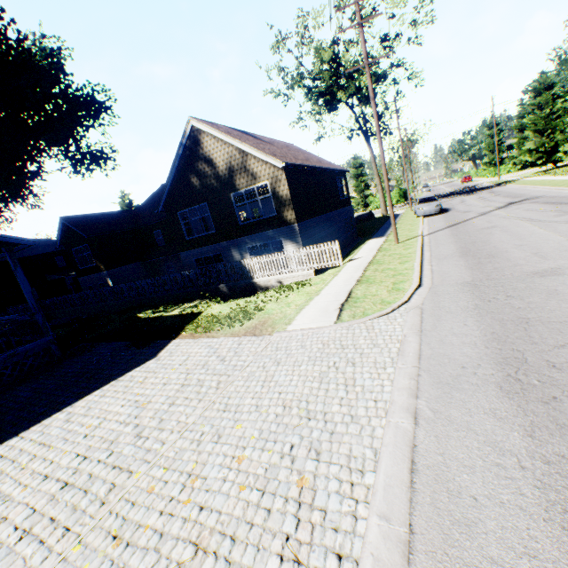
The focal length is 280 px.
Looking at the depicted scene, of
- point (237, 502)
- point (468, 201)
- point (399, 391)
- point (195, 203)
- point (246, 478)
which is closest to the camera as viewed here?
point (237, 502)

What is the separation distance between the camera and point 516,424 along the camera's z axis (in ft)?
11.0

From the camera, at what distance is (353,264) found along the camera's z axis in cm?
1362

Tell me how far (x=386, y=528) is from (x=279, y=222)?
1622 centimetres

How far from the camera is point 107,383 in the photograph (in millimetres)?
7660

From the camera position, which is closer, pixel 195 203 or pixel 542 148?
pixel 195 203

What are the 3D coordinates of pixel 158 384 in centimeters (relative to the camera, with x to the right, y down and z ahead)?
(-302, 242, 684)

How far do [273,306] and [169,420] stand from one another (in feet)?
19.1

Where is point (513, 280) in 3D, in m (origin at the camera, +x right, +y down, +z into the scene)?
(5.92, -0.08, 7.32)

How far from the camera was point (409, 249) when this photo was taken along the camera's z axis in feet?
44.1

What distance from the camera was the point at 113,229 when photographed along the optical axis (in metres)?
27.7

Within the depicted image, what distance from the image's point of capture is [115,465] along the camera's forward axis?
4.50 meters

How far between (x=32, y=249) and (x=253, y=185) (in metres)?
41.2

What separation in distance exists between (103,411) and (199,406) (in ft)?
8.23

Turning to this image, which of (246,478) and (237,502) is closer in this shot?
(237,502)

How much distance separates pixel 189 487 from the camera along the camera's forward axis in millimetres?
3676

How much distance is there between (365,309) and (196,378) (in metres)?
4.68

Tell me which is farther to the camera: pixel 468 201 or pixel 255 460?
pixel 468 201

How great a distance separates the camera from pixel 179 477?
12.8 ft

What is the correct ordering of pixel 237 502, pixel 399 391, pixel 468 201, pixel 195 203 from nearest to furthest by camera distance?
pixel 237 502, pixel 399 391, pixel 195 203, pixel 468 201

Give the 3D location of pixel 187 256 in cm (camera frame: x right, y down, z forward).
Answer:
(-739, -208, 2178)

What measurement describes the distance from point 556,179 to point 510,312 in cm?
2948

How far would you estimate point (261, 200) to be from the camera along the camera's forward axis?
34156 mm
